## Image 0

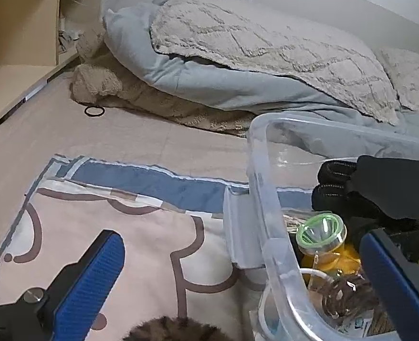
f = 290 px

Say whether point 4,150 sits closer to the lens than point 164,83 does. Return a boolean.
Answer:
True
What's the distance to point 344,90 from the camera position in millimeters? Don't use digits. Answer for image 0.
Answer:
Six hundred fifty-three millimetres
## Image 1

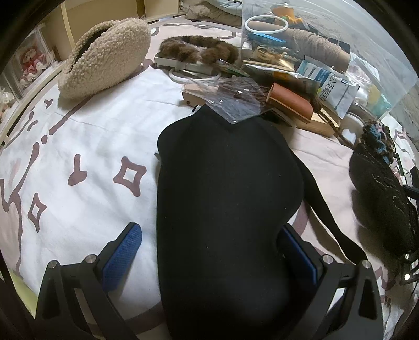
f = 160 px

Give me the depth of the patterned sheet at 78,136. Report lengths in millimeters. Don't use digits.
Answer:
One hundred thirty-one millimetres
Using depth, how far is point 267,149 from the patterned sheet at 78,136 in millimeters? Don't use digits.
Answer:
One hundred ninety-one millimetres
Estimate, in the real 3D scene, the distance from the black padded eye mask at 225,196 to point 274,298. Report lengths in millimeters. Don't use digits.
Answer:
Seventy-three millimetres
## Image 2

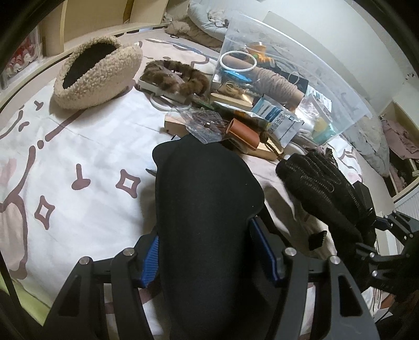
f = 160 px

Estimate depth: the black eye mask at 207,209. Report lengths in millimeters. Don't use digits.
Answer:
One hundred six millimetres
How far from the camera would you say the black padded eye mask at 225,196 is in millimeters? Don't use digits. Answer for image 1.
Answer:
One hundred one millimetres
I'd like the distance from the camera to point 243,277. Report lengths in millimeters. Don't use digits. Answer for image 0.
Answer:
Three hundred sixty-eight millimetres
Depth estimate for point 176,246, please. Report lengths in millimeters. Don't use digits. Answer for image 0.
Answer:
Three hundred eighty-six millimetres
